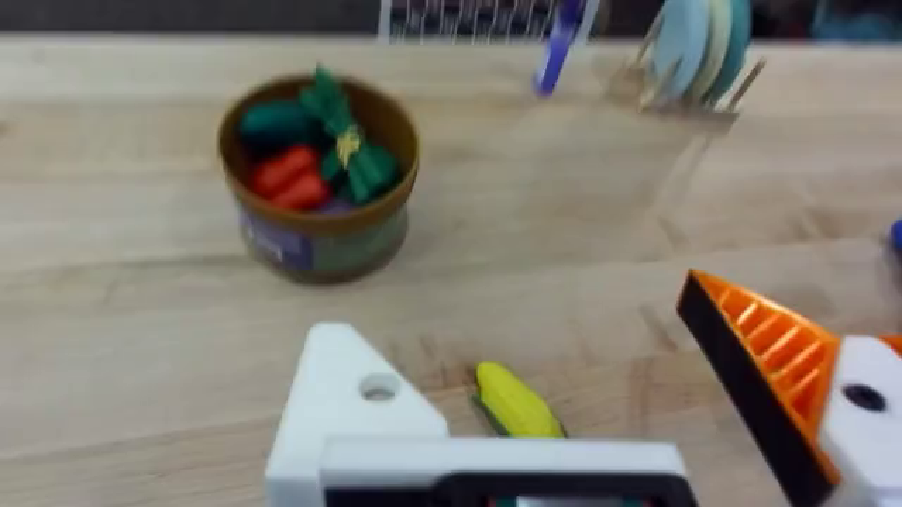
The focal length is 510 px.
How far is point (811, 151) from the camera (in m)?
0.61
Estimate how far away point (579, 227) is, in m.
0.49
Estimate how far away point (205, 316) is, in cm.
38.4
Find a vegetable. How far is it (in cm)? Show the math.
Pixel: (515, 402)
Endpoints: (494, 426), (532, 388)
Apparent span = sqrt((532 - 494)^2 + (426 - 388)^2) = 54 px
Real span: about 3.8 cm
Distance = focal length * real span / apparent span = 510 * 3.8 / 54 = 35.9 cm
